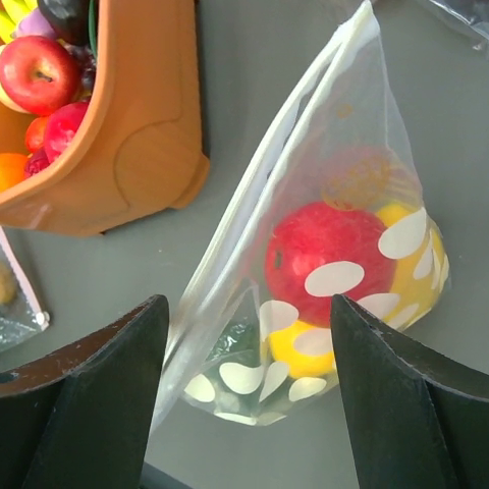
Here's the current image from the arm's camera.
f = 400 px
Operator: The red fruit at x=62, y=124 sideways from the fingers: how far (centimeters)? Reply in plain English.
Robot: It comes to 16.1 centimetres left.
Operator: Give me the side offset to the bag at x=325, y=218, measured from the fingertips. [centimeters] Reply in plain English.
Robot: Best guess: 3.5 centimetres right.
Operator: How far does the arm still need to advance before the fingertips are even with the red fruit at x=62, y=124 (centimeters)? Reply in plain English.
Robot: About 21.4 centimetres.
Operator: Compute the depth of the bag at x=325, y=218 in camera coordinates. [centimeters] Reply in plain English.
Robot: The bag at x=325, y=218 sits about 18.6 centimetres away.
